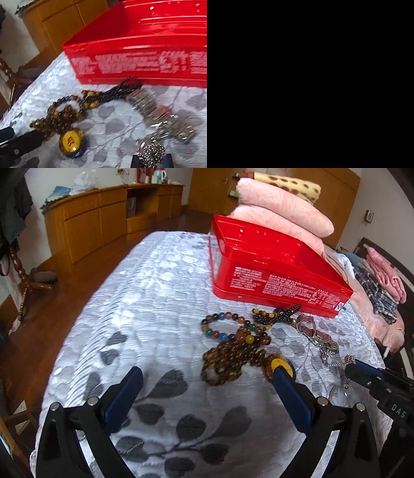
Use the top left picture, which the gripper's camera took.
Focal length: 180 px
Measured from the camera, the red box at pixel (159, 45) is 175 millimetres away.
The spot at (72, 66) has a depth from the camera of 262 millimetres.
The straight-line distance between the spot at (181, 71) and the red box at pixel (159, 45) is 39 millimetres.
